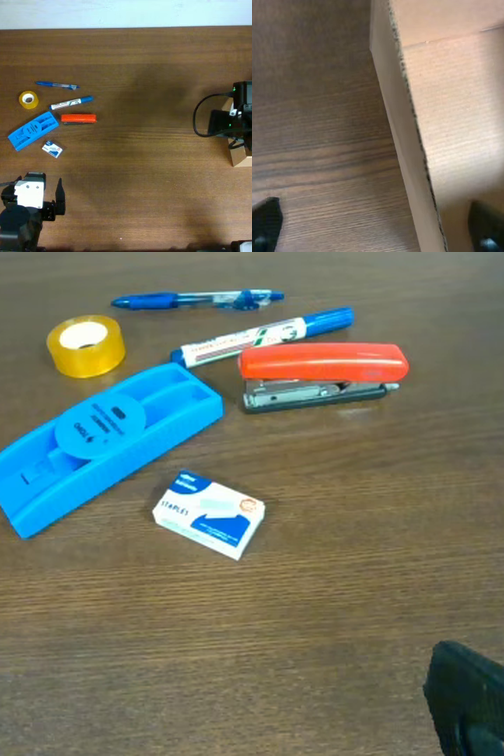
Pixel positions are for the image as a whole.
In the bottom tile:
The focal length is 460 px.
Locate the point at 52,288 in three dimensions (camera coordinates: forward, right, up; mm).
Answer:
(403, -184, 199)

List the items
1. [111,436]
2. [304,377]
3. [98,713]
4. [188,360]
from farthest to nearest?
[188,360], [304,377], [111,436], [98,713]

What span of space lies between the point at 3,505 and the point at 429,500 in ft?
0.768

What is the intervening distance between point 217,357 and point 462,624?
230 millimetres

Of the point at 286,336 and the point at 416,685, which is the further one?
the point at 286,336

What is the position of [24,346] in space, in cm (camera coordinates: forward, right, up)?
(35.1, -18.4, 12.7)

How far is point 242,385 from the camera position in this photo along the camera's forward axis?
31.5cm

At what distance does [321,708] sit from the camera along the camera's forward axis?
19.3 cm

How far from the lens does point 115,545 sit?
240 millimetres

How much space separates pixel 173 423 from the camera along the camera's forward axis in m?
0.266

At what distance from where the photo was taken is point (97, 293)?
0.396 m

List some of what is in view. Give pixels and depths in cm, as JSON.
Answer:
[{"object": "red stapler", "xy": [325, 372], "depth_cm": 27.8}, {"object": "yellow tape roll", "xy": [85, 348], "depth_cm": 31.5}, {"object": "blue pen", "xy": [199, 299], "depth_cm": 37.3}, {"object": "long blue plastic case", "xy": [100, 441], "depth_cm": 25.1}, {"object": "marker", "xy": [262, 336], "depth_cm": 32.7}]

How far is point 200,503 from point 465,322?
259 millimetres

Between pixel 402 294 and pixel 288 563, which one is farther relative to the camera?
pixel 402 294

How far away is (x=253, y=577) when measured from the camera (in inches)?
9.01

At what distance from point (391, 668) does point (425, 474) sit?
0.381ft

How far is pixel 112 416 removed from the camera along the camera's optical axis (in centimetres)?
26.2

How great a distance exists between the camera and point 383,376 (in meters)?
0.286
